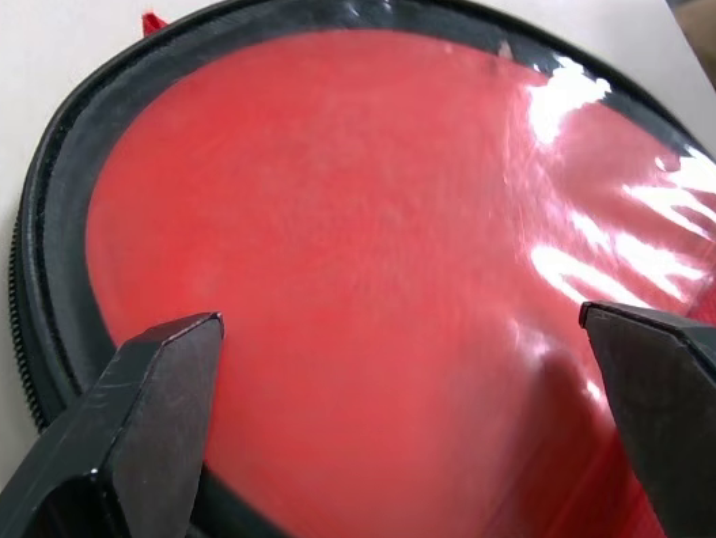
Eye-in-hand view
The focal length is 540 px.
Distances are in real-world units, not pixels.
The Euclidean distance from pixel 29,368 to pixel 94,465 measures 43 mm.
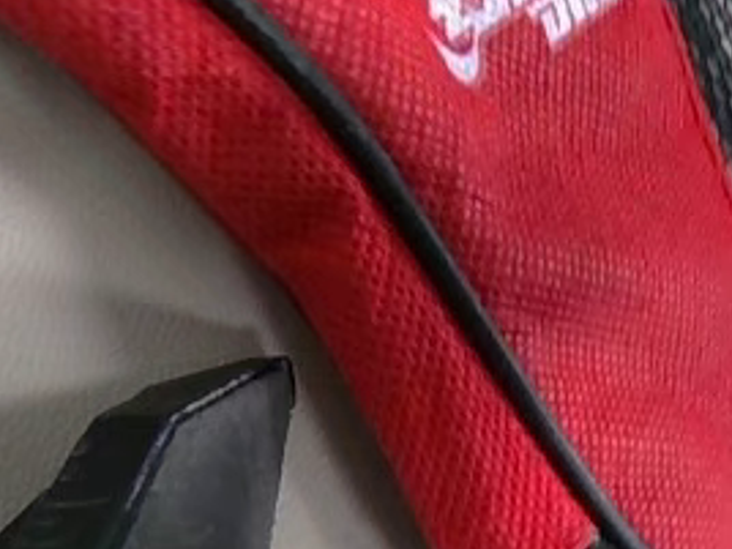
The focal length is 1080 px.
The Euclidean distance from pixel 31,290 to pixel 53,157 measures 12 mm.
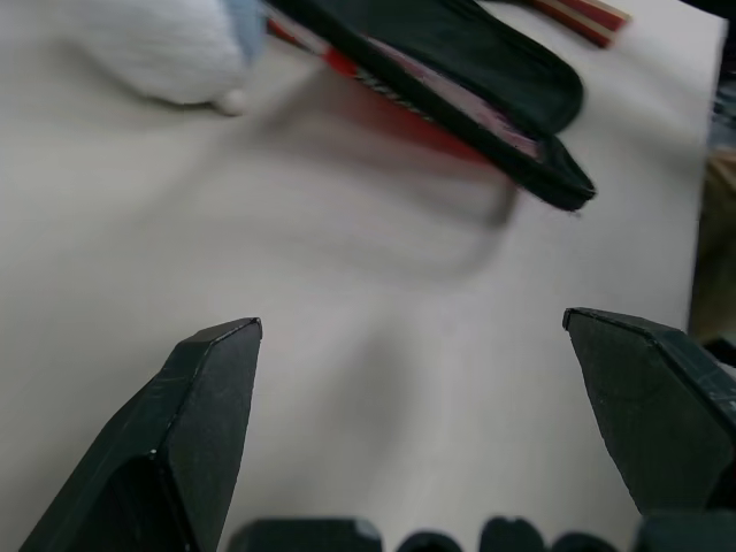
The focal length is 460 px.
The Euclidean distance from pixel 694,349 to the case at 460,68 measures 241 mm.
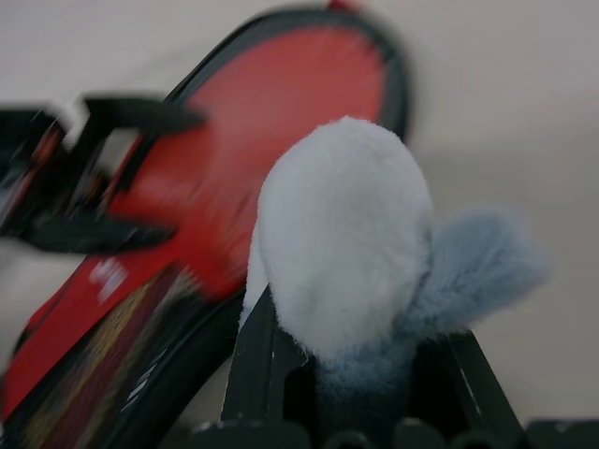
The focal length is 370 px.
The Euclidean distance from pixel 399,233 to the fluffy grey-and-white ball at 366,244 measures 6 mm.
